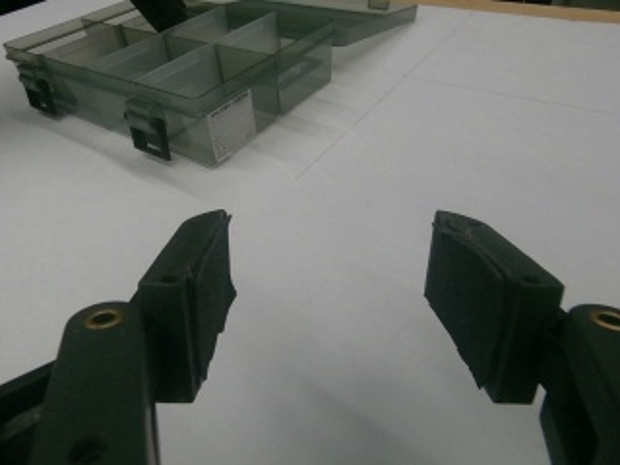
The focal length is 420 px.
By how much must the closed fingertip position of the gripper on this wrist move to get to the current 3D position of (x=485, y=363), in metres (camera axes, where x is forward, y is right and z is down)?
(-0.031, 0.029, 0.019)

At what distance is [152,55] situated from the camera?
0.276 metres

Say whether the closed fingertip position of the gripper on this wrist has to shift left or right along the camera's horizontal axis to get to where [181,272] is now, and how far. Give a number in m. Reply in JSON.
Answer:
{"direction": "left", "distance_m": 0.028}

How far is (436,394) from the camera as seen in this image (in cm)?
13.6

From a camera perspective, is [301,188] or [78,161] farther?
[78,161]

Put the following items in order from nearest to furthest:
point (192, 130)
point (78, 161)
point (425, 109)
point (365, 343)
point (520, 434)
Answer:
point (520, 434) → point (365, 343) → point (192, 130) → point (78, 161) → point (425, 109)

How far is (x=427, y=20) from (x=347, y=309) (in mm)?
323

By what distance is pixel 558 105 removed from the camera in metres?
0.262

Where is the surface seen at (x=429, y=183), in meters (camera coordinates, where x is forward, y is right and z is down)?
(0.214, 0.060, -0.025)

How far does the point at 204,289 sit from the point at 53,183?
201 mm

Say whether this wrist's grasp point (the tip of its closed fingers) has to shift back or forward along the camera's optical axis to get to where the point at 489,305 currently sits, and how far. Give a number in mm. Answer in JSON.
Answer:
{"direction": "back", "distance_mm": 33}

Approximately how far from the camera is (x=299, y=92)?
270 millimetres

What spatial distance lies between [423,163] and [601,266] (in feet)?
0.305

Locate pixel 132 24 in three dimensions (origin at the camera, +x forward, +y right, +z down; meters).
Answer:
(0.308, -0.133, -0.156)

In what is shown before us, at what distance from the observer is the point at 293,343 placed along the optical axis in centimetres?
15.1

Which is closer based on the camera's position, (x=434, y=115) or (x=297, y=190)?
(x=297, y=190)

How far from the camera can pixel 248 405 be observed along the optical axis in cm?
13.6

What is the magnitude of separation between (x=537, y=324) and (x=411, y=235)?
114 mm

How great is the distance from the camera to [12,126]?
28.2 centimetres

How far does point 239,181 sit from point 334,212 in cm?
5.6

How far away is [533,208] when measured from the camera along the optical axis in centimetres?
19.7

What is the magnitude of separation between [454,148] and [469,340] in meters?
0.168

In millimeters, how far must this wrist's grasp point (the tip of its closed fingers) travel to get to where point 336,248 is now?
71

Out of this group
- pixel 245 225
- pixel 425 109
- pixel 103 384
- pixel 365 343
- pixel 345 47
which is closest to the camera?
pixel 103 384

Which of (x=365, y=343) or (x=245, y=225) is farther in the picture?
(x=245, y=225)

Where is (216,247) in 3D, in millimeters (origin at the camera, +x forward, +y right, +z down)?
(87, -20, 3)

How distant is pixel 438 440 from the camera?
4.96 inches
